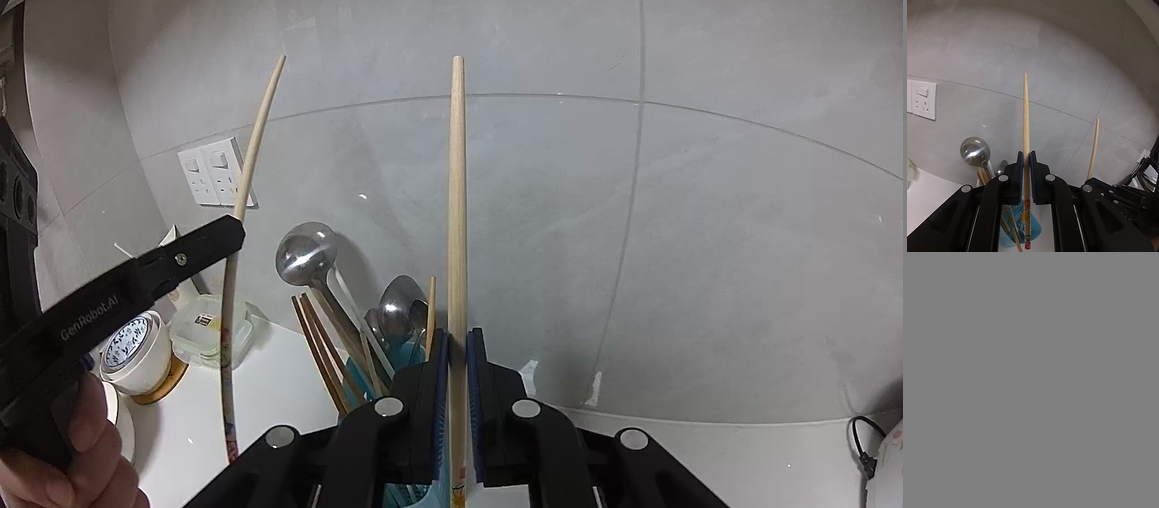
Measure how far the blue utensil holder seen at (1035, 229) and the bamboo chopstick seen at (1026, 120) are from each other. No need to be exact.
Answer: 26 cm.
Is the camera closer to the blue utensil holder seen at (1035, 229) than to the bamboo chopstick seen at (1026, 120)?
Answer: No.
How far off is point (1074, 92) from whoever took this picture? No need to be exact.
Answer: 24 cm.
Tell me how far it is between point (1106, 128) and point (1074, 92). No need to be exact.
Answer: 16 cm.
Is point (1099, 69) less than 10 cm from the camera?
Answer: No.
